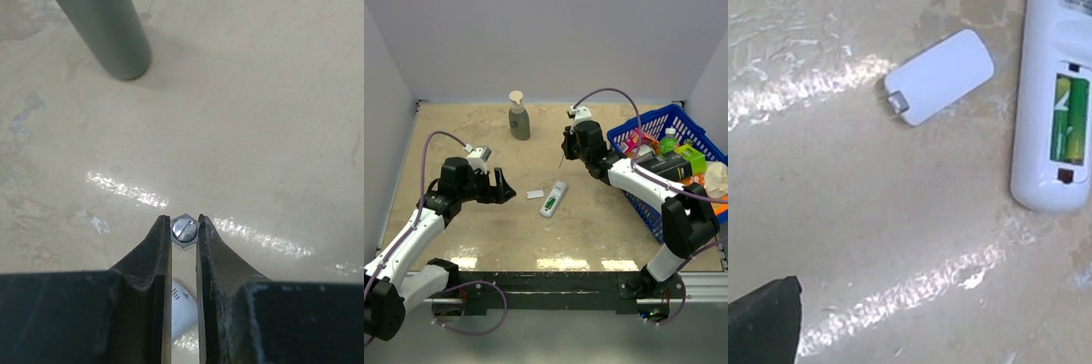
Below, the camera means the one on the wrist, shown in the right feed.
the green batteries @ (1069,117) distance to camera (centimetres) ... 31
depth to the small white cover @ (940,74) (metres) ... 0.29
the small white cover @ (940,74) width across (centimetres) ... 3
